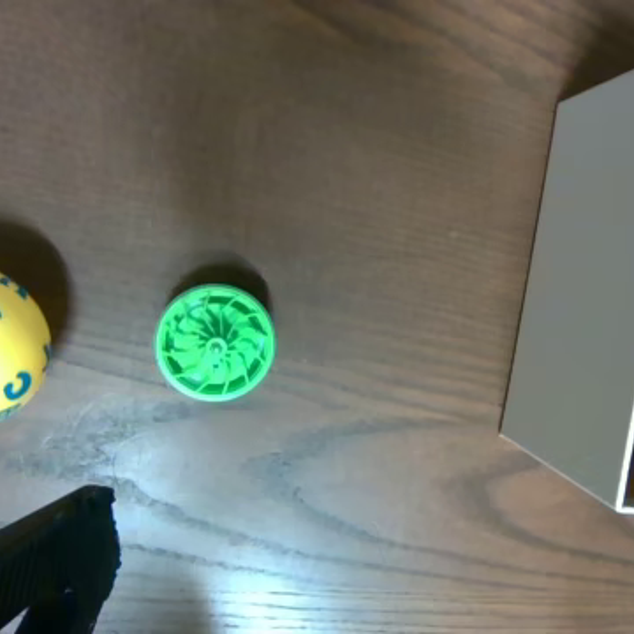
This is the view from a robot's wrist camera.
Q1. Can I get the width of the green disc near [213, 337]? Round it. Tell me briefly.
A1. Around 5 cm across.

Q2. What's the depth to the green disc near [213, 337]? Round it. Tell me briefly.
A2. Looks like 25 cm.

